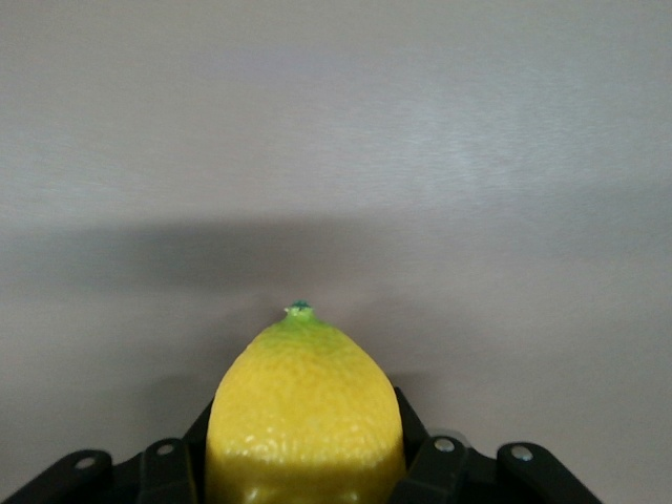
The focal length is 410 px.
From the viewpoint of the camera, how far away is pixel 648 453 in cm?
18.4

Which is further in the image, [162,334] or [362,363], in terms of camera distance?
[162,334]

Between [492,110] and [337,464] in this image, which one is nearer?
[337,464]

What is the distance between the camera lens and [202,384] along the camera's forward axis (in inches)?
7.14

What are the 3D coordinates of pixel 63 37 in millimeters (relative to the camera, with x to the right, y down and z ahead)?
(-111, -87, 162)

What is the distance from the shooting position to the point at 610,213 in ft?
0.56

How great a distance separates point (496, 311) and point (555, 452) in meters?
0.07

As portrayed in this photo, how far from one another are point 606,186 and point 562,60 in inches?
2.15

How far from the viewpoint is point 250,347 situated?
0.443 feet

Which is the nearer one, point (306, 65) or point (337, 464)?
point (337, 464)

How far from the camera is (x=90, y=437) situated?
7.29 inches

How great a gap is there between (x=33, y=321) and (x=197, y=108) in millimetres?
119

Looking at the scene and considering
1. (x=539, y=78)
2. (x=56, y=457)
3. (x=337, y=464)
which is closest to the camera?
(x=337, y=464)

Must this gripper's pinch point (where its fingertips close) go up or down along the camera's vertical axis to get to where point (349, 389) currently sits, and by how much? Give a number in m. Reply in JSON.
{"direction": "up", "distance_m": 0.021}

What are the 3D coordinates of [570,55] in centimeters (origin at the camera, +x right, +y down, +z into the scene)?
(9.3, -8.0, 16.2)

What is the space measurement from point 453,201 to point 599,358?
0.315 ft

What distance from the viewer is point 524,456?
104 millimetres

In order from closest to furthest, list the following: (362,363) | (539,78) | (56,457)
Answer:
(362,363), (539,78), (56,457)

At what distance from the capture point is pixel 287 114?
166mm

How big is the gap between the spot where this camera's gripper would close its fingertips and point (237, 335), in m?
0.04

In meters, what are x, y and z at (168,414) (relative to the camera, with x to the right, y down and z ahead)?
(-0.077, 0.073, 0.183)

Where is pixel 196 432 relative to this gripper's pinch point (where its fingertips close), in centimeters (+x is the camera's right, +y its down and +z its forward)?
(-3.2, -0.5, -4.1)

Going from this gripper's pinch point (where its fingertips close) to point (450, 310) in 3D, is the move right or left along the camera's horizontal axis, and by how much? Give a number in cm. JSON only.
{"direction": "right", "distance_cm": 5.9}

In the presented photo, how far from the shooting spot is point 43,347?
7.07 inches

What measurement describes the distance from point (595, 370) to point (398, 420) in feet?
0.36

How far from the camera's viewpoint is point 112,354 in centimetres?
18.0
